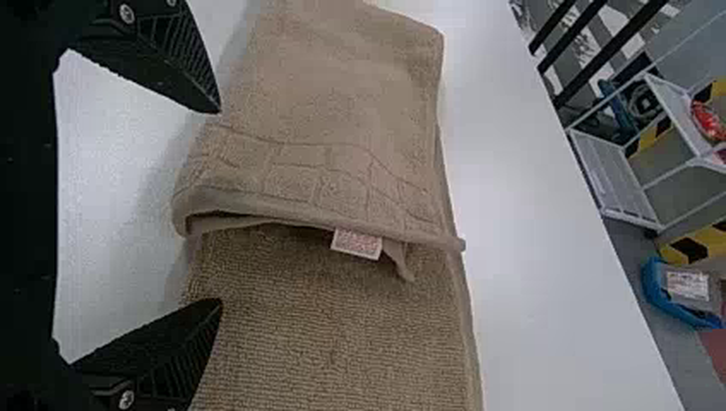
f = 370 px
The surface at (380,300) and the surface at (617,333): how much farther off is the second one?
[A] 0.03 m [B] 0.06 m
B

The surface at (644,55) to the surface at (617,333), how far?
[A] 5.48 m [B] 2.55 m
B

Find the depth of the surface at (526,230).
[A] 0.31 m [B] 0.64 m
A

